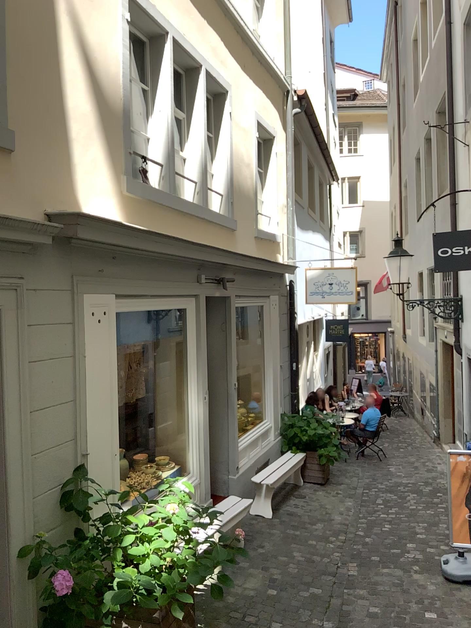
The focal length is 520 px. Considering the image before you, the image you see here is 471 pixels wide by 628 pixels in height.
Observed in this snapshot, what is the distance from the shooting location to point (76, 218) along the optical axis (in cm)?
341

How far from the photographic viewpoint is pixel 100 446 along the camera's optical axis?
394 centimetres

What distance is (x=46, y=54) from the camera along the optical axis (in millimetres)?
3375

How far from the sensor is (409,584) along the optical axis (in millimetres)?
4590

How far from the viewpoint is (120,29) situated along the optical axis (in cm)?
422

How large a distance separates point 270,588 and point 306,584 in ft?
1.12

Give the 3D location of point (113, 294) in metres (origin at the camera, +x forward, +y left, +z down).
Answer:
(4.11, 0.97, -0.14)

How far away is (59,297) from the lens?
3475 millimetres

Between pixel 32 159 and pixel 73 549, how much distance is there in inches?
95.7

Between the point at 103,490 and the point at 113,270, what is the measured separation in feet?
5.39

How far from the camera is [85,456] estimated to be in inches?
148

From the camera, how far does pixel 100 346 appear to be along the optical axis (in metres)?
3.94

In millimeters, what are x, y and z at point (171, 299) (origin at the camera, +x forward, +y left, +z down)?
(4914, 608, -121)

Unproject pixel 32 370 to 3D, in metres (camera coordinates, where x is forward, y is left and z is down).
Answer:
(3.23, 1.26, 0.36)

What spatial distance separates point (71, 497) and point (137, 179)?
8.49 ft

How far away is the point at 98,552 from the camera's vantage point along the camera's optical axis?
10.5 feet

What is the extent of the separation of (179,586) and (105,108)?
3408 millimetres
